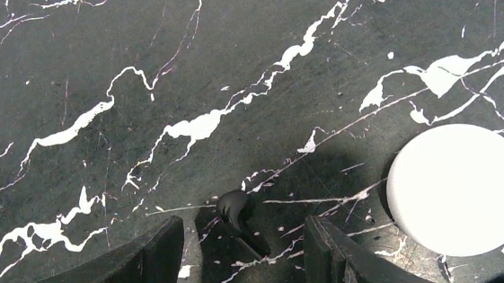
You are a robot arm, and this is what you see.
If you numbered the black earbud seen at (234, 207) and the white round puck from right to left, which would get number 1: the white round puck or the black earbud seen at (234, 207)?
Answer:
The white round puck
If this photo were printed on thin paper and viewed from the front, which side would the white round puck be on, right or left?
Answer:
Right
